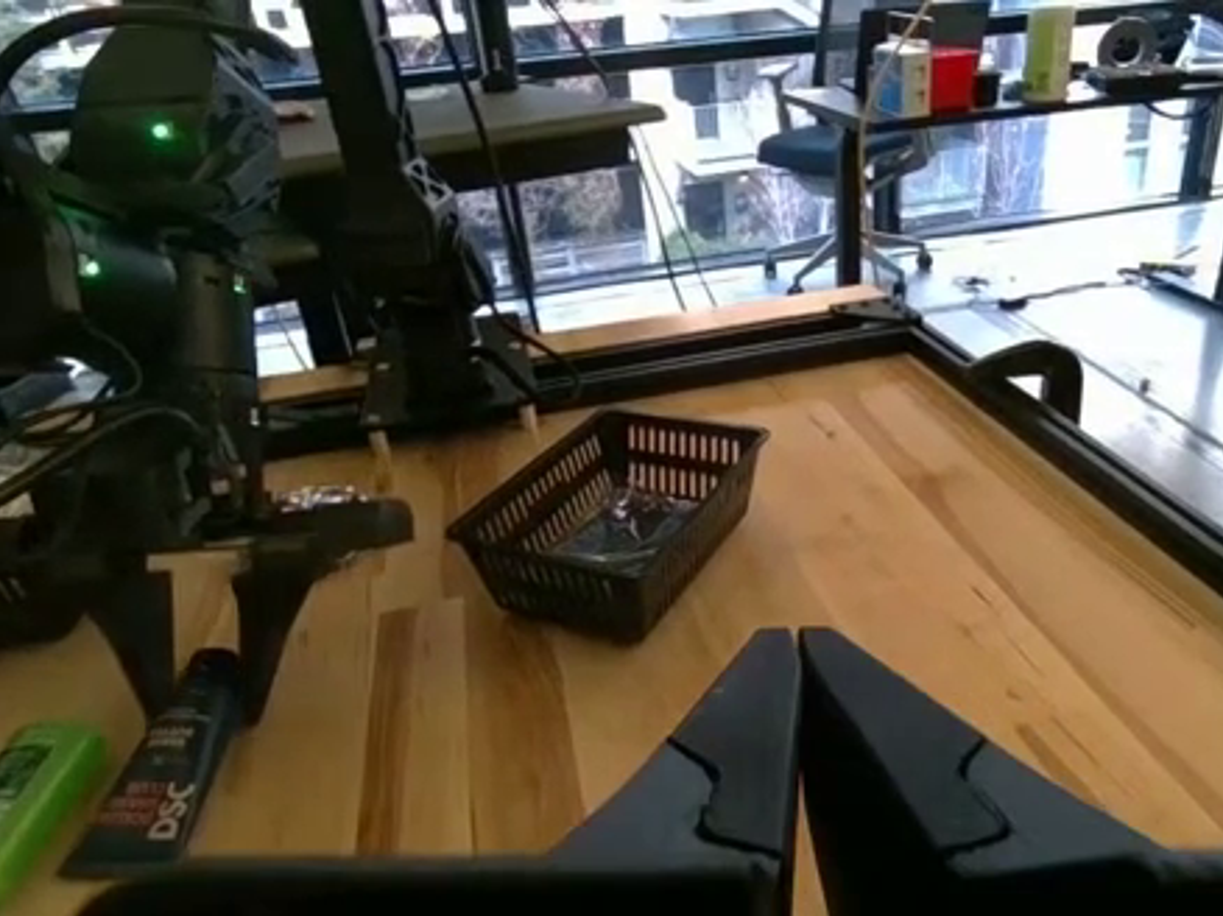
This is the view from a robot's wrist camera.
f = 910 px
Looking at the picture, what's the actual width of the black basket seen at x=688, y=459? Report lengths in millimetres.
I'd say 168 mm.
